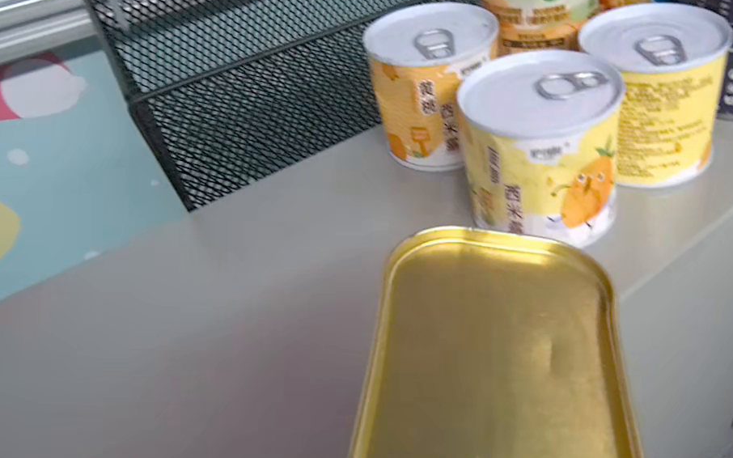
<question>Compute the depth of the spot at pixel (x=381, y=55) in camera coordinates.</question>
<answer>30.0 cm</answer>
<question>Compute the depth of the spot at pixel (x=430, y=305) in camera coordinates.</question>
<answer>11.4 cm</answer>
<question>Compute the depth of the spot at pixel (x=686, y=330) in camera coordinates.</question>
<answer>26.8 cm</answer>
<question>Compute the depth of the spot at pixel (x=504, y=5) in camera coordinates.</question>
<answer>30.9 cm</answer>
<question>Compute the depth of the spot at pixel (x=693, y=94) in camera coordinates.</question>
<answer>23.3 cm</answer>
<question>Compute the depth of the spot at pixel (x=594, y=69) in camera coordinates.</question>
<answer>24.3 cm</answer>
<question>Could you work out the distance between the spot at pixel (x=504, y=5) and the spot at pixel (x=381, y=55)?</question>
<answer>7.8 cm</answer>
